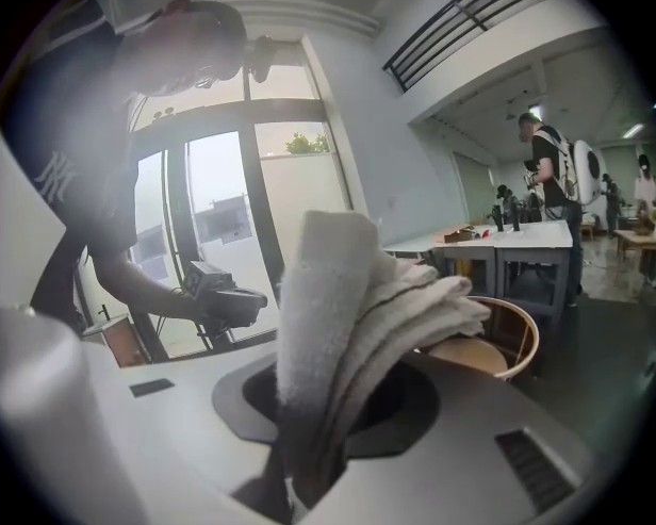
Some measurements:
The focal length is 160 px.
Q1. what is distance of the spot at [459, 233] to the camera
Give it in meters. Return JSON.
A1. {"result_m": 0.816}

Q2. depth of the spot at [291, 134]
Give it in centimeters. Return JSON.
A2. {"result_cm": 160.5}

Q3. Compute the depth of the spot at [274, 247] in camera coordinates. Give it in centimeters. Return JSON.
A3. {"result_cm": 156.7}

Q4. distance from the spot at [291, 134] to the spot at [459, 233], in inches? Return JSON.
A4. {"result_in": 79.0}

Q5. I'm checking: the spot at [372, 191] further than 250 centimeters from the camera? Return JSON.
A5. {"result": false}

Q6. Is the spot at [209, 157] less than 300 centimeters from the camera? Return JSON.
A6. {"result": true}

